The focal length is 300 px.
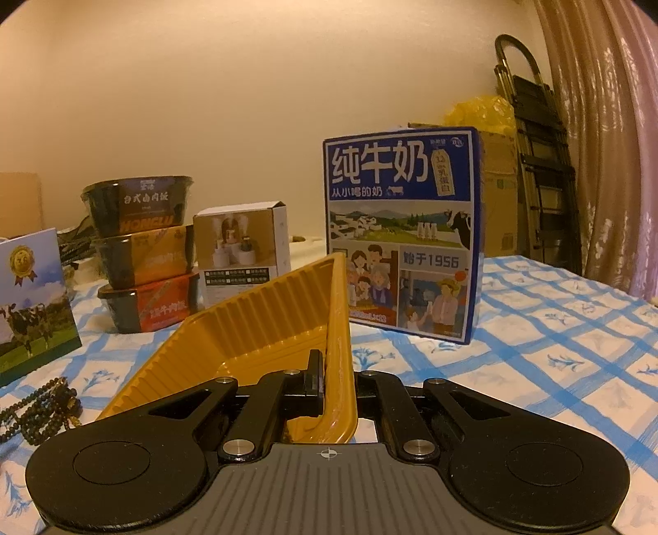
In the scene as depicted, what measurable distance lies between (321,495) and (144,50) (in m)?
1.594

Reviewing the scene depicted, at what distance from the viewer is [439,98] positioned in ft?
3.877

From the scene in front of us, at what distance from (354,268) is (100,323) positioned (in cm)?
48.4

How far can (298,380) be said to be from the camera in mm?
95

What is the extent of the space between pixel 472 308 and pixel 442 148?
0.200 meters

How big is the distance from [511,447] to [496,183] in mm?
928

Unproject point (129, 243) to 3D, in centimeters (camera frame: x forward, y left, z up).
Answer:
(39.0, 29.9, 6.2)

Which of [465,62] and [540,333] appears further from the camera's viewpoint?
[465,62]

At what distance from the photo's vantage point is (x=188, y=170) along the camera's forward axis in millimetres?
1087

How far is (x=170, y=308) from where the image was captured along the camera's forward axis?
0.470m

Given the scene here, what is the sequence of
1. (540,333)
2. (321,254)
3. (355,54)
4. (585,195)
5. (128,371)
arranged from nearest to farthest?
(128,371)
(540,333)
(321,254)
(355,54)
(585,195)

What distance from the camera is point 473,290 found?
350 mm

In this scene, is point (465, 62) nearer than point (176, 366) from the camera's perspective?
No

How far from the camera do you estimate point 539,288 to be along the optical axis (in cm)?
55.5

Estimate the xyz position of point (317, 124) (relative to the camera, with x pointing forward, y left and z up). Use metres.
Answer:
(1.140, 0.045, 0.654)

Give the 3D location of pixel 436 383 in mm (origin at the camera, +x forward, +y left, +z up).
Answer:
(84, -32, -29)

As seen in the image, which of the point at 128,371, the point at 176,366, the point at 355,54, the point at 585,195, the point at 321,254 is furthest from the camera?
the point at 585,195

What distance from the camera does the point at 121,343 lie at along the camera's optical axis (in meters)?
0.393

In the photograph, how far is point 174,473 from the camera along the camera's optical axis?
0.044m

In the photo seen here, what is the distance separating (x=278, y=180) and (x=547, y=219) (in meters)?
1.291

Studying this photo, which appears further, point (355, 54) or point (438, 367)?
point (355, 54)

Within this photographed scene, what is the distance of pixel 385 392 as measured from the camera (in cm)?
8.2

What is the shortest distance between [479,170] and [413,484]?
354 mm
